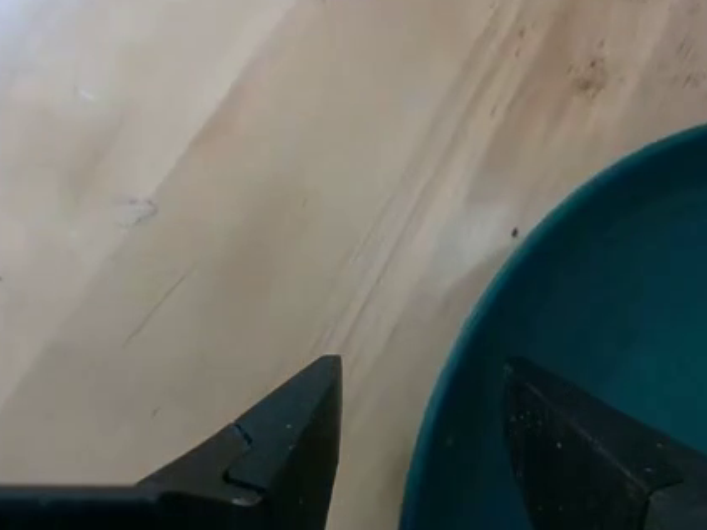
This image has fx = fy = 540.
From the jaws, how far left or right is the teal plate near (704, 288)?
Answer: 2.8 in right
